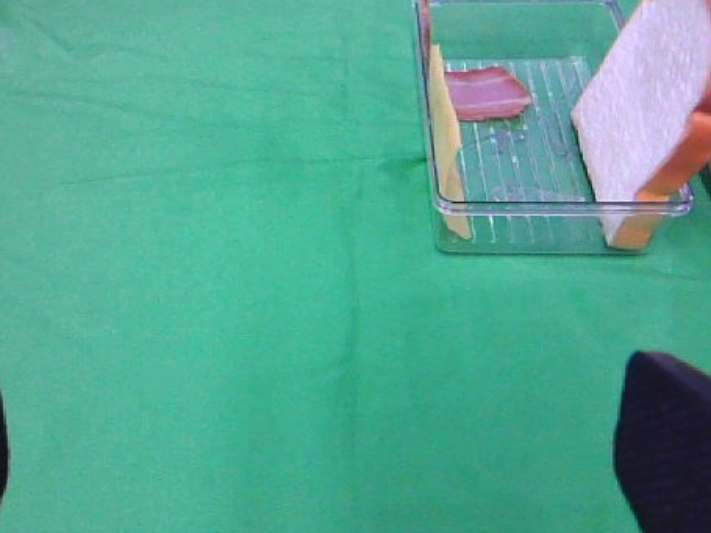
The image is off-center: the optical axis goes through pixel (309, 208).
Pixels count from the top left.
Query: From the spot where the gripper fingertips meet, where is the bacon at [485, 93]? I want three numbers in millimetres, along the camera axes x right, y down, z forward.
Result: (118, -109, 397)
